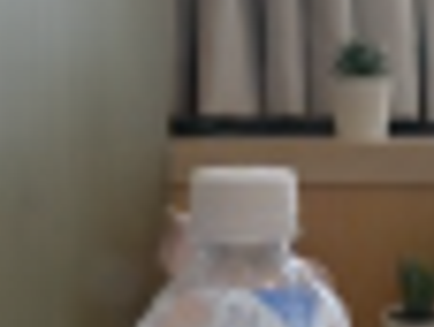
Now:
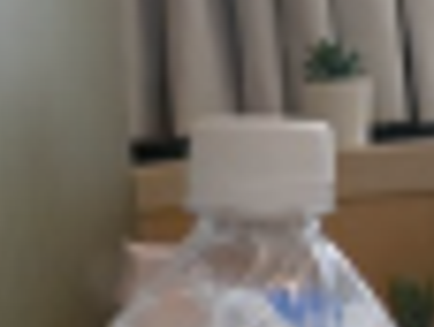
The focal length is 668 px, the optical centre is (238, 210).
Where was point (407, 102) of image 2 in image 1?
[419, 100]
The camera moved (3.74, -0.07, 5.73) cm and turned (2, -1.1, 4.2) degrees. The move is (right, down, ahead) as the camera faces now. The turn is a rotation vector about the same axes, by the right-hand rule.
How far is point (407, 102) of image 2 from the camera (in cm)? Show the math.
Match in image 1: (419, 100)
Lens distortion: too large to triangulate
Estimated depth: about 84.9 cm
